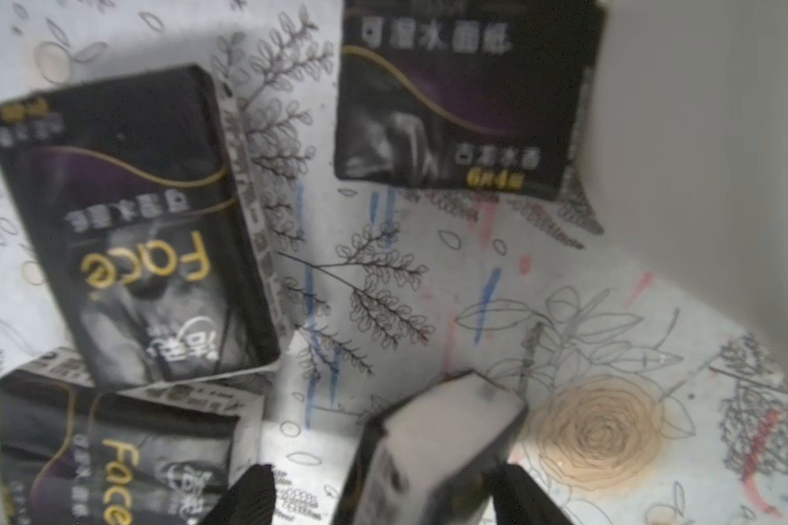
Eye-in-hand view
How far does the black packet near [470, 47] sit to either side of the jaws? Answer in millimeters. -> Right 14 mm
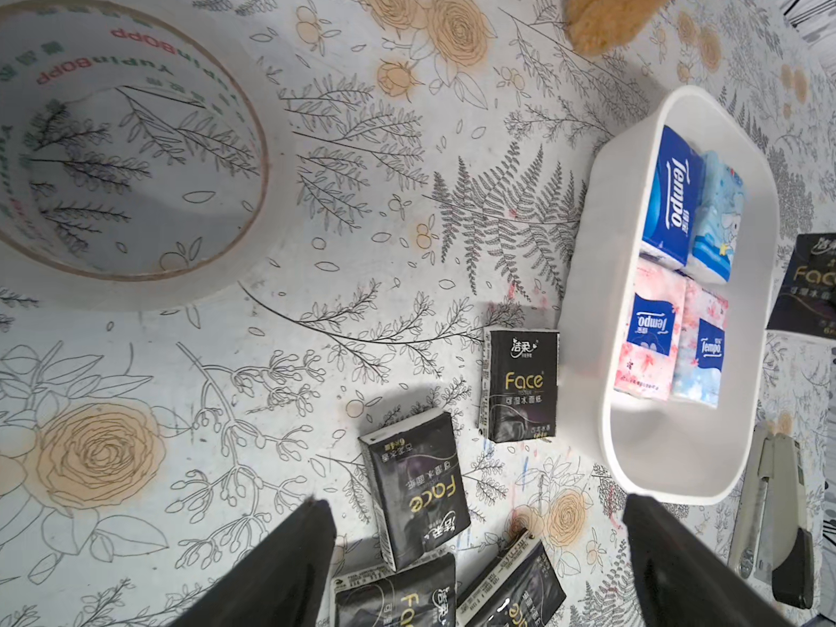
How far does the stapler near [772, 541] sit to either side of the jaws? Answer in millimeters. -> Right 296 mm
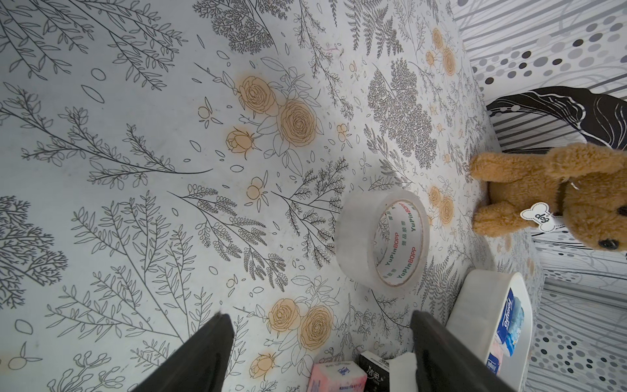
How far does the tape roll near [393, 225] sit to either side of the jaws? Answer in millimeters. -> Right 92 mm
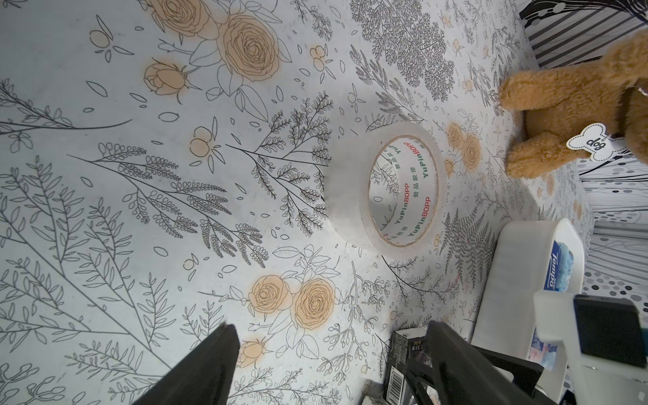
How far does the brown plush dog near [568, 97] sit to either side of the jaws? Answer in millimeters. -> Right 303 mm
